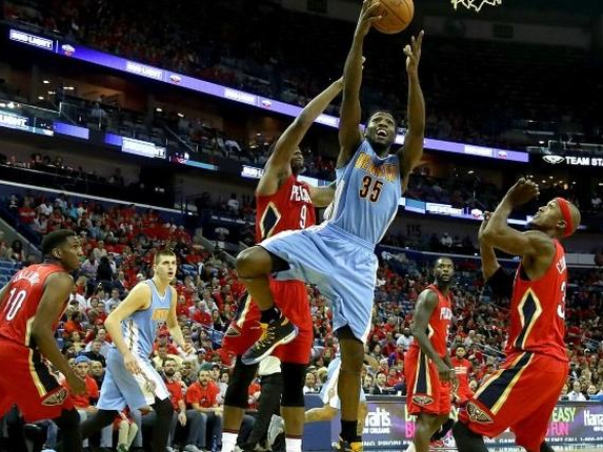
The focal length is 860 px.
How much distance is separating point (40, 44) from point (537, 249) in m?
24.8

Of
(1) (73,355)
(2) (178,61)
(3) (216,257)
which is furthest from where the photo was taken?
(2) (178,61)

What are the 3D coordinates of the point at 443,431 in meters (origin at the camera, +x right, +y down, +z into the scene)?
(2.14, 3.09, 12.96)

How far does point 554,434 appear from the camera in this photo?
649 inches

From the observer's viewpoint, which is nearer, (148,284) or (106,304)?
(148,284)

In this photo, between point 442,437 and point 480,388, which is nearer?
point 480,388

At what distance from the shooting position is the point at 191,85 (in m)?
32.1

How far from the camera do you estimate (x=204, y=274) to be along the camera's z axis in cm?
2359

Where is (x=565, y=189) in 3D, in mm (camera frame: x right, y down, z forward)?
(13606, -1871, 44539)

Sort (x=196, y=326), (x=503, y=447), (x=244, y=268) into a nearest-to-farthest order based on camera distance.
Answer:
(x=244, y=268) < (x=503, y=447) < (x=196, y=326)

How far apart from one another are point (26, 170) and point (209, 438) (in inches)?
660

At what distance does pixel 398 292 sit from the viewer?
31025 millimetres

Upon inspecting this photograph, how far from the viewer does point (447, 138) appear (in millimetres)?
41044

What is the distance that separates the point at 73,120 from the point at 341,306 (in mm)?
23898

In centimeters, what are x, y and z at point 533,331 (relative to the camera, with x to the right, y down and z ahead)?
(158, 72, 589)

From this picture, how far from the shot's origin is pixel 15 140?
29253 mm

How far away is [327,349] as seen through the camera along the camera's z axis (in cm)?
1741

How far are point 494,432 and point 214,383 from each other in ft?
25.2

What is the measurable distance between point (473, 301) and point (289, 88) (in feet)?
39.3

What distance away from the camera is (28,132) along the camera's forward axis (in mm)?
27091

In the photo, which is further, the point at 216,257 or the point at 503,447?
the point at 216,257

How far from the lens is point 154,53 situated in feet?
105

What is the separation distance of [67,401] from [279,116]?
31.8 meters
